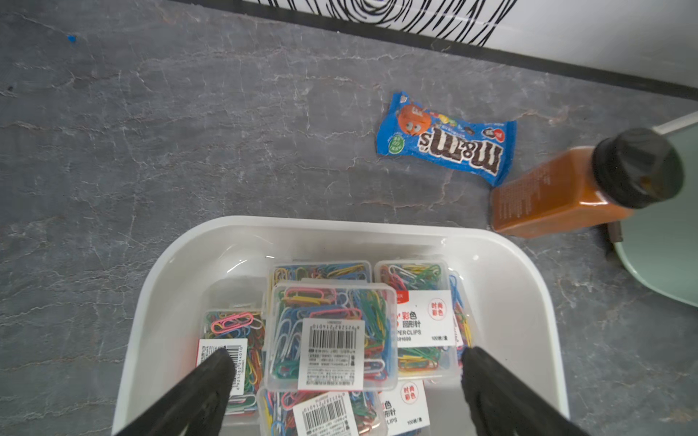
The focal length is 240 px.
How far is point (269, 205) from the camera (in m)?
0.215
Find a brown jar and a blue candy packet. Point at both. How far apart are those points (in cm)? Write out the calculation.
Brown jar: pixel (587, 188), depth ≈ 15.1 cm
Blue candy packet: pixel (471, 147), depth ≈ 22.5 cm
Offset in the image plane ≈ 5.6 cm
Depth offset = 22.5 - 15.1 = 7.4 cm
Distance = √(offset in the image plane² + depth offset²) = √(5.6² + 7.4²) = 9.3 cm
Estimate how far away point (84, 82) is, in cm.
22.1
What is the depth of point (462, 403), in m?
0.194
